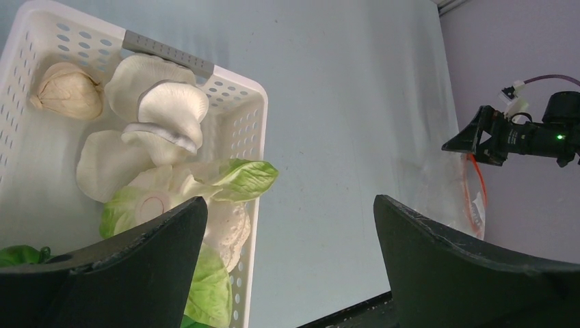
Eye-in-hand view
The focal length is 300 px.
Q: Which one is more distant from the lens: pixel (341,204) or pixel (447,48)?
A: Pixel (447,48).
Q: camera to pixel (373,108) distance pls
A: 57.6 centimetres.
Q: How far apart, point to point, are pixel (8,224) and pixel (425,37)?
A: 87.5 centimetres.
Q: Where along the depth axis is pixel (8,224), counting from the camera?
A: 24.2 centimetres.
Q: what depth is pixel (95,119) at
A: 29.0 centimetres.
